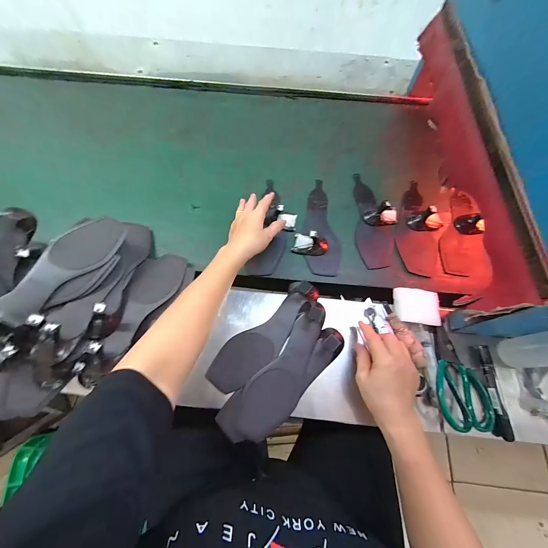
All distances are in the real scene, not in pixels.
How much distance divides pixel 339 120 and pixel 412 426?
746mm

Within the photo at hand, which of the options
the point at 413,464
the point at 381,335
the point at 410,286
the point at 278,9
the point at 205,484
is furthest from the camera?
the point at 278,9

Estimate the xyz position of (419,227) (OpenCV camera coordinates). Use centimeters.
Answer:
(31.4, -10.1, 55.1)

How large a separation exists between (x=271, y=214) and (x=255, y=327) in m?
0.246

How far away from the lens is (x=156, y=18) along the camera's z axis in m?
1.340

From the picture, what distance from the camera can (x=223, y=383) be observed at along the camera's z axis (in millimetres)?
404

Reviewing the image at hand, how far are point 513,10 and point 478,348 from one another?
21.17 inches

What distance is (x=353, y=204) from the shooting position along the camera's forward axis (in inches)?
22.79

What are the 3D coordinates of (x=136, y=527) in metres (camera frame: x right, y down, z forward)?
(-0.094, 0.174, 0.174)

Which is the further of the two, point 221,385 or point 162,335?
point 221,385

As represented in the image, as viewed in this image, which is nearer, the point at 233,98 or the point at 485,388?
the point at 485,388

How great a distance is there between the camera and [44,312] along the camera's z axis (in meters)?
0.376

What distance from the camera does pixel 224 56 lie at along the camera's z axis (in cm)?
76.9

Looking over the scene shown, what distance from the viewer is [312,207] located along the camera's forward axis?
57.1 cm

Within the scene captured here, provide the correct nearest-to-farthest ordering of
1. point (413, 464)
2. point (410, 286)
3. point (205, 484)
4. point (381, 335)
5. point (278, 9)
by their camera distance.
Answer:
point (205, 484) < point (413, 464) < point (381, 335) < point (410, 286) < point (278, 9)

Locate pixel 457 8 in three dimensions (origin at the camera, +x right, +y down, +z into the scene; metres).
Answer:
(0.357, -0.517, 0.495)

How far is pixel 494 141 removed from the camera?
0.374 m

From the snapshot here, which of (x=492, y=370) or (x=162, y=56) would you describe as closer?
(x=492, y=370)

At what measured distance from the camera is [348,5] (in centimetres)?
127.4

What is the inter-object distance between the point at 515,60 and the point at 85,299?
0.788m

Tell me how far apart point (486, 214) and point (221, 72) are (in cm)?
75.7

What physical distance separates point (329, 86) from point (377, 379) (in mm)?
764

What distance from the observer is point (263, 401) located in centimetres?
39.6
